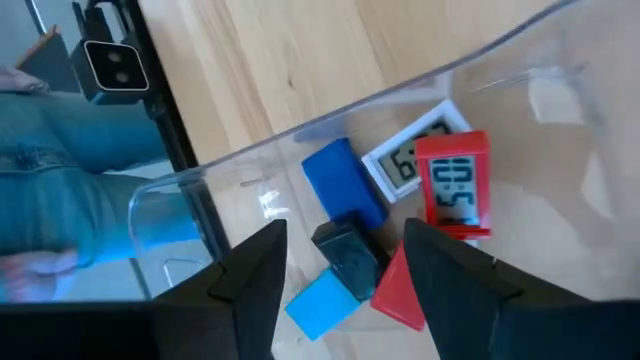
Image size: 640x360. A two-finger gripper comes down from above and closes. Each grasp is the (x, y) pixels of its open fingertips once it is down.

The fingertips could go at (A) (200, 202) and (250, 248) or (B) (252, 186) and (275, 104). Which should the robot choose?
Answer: B

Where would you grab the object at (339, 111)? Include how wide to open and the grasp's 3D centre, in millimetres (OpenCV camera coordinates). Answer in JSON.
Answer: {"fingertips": [[273, 118], [288, 157]], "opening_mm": 28, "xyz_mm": [-25, -27, 218]}

